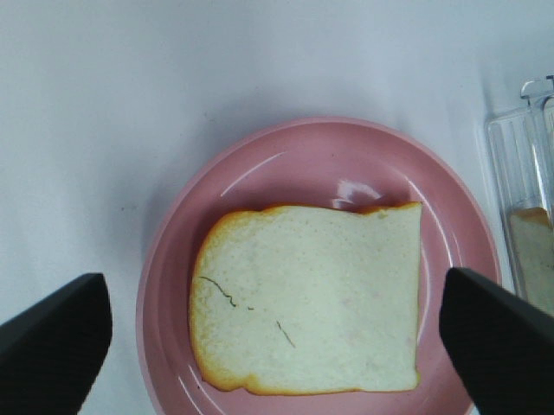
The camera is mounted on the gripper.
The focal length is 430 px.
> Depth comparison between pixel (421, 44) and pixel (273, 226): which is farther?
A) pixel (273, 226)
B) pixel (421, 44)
B
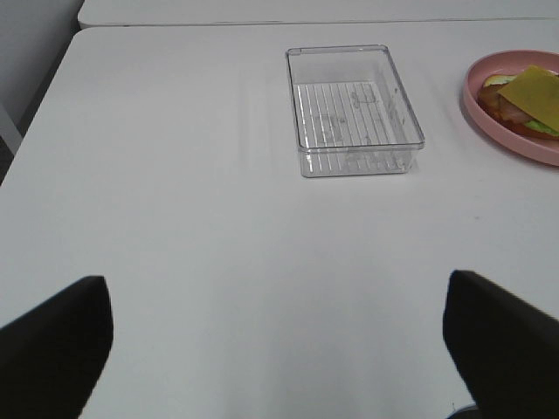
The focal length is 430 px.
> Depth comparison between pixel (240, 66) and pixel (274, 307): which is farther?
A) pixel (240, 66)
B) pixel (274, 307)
A
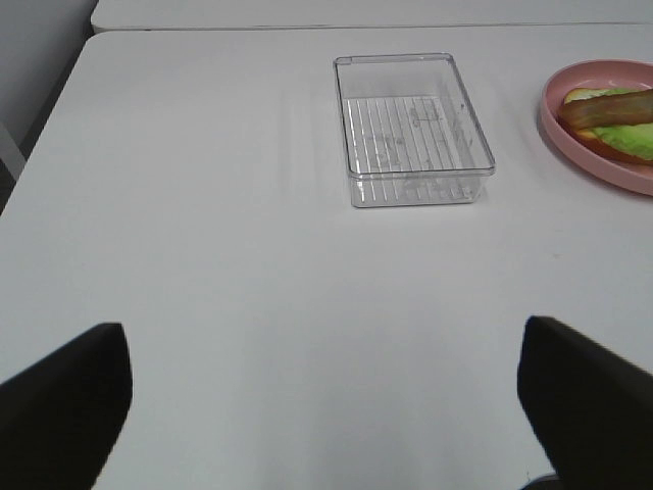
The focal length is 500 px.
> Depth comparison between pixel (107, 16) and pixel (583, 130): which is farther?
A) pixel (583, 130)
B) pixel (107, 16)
B
